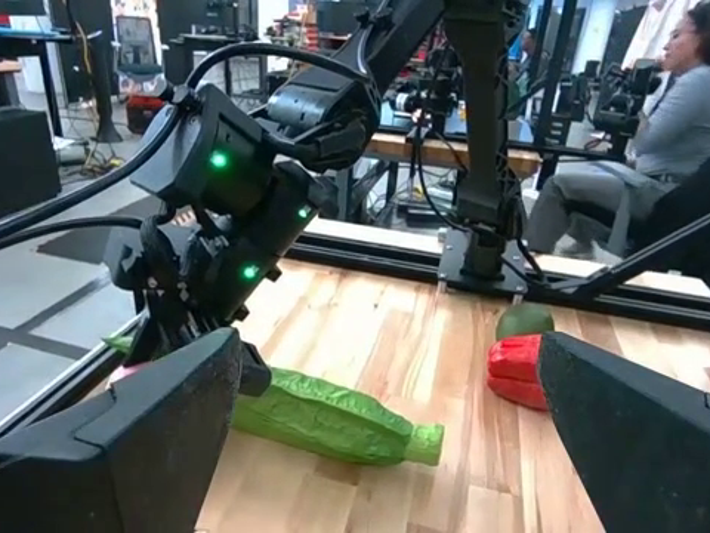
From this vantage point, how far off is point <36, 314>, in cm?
About 199.3 centimeters
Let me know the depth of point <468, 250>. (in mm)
About 688 millimeters
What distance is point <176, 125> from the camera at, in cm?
About 28.0 centimeters
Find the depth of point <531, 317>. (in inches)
About 20.9 inches
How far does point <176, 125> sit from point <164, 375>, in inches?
About 9.3 inches
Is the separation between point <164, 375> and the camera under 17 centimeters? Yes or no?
Yes
